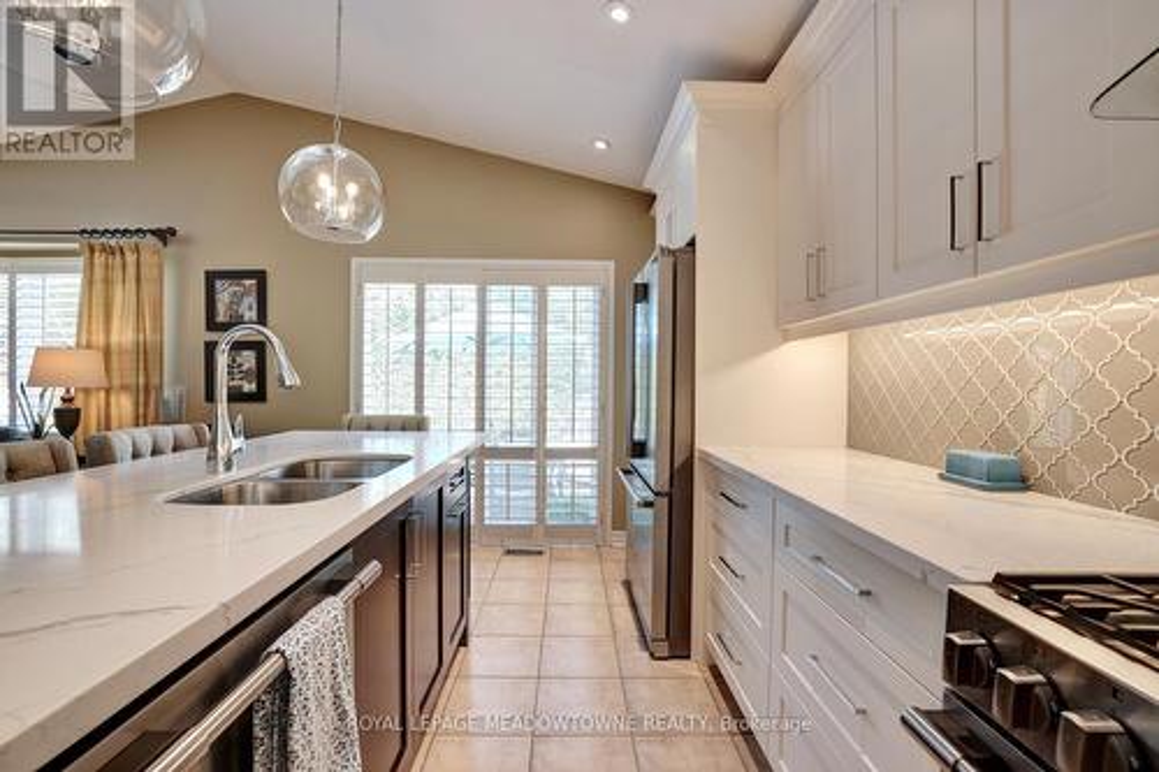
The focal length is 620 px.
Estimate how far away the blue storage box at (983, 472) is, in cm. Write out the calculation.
Edge pixels: (939, 474), (1028, 486)
Actual span ≈ 23.3 cm
Apparent span = √((1028 − 939)² + (486 − 474)²) = 90 px
Distance = focal length × actual span ÷ apparent span = 620 × 23.3 ÷ 90 = 160.5 cm
